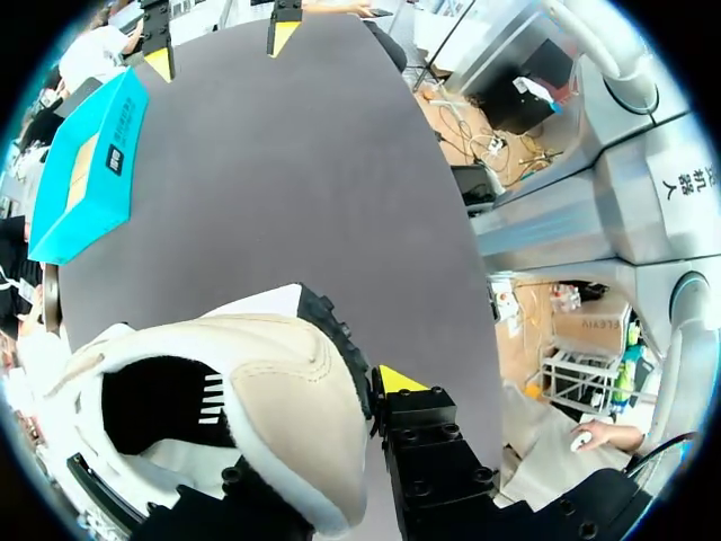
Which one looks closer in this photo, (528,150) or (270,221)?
(270,221)

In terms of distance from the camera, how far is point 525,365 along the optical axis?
138.0cm

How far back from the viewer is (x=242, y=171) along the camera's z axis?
342mm

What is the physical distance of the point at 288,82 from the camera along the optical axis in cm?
37.0

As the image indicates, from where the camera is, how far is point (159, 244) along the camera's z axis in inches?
11.80

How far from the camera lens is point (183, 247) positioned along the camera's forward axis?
12.25 inches

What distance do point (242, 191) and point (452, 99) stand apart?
6.295ft

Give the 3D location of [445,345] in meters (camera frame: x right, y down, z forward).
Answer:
(0.159, 0.126, 0.402)

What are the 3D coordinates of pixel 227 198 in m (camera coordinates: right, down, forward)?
(-0.215, -0.126, 0.334)

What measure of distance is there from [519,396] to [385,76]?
109.5cm

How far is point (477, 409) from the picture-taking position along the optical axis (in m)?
0.411

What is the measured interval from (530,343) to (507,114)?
1.822 m

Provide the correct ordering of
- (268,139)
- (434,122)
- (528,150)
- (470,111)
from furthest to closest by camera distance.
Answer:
(528,150) → (470,111) → (434,122) → (268,139)

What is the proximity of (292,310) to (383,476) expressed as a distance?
1.544 feet

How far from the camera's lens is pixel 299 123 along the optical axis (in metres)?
0.369

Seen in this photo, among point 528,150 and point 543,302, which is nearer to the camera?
point 543,302

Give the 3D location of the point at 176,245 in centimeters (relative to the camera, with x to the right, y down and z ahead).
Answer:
(-30.1, -5.1, 30.8)

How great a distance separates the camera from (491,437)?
41.9 cm

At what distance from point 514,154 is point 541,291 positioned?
3.831 ft

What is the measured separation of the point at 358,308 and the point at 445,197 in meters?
0.268

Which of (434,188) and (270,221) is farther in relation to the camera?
(434,188)

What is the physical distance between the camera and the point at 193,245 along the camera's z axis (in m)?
0.316

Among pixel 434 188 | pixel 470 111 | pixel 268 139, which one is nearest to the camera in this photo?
pixel 268 139
